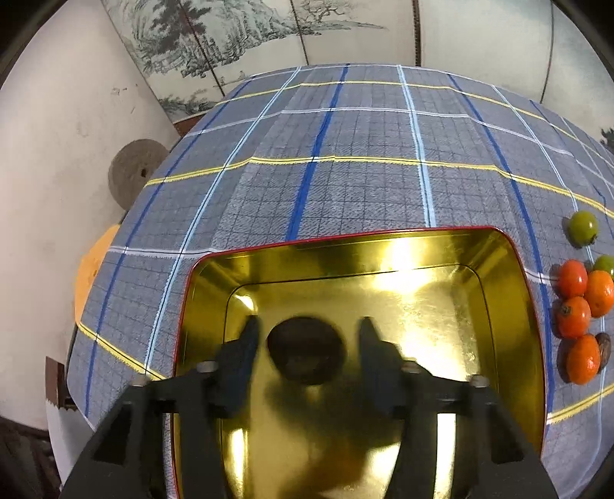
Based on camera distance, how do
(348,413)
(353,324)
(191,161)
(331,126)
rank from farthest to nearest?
(191,161)
(331,126)
(353,324)
(348,413)

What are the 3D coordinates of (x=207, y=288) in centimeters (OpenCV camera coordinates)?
(-5.8, 1.6, 12.6)

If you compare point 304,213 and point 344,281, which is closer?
point 344,281

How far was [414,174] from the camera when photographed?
0.180 m

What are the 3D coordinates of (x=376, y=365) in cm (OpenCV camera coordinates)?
(2.5, 3.9, 7.9)

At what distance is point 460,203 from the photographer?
15.9 cm

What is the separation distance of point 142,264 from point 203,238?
80 millimetres

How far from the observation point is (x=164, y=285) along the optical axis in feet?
0.587

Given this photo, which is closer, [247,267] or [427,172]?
[247,267]

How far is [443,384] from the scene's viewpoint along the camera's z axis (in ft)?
0.210

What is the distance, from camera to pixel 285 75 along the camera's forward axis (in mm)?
367

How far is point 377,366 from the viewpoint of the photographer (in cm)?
7.8

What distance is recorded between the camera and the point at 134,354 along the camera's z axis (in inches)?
6.02

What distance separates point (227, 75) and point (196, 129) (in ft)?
2.972

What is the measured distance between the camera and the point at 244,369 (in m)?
0.079

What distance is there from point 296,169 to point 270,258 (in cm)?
12.1

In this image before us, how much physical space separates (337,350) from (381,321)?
0.043m

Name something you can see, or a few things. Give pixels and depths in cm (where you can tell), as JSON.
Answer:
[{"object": "dark brown round fruit", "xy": [306, 349], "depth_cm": 10.2}, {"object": "green tomato", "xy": [583, 228]}, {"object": "gold tin tray", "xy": [510, 291]}]
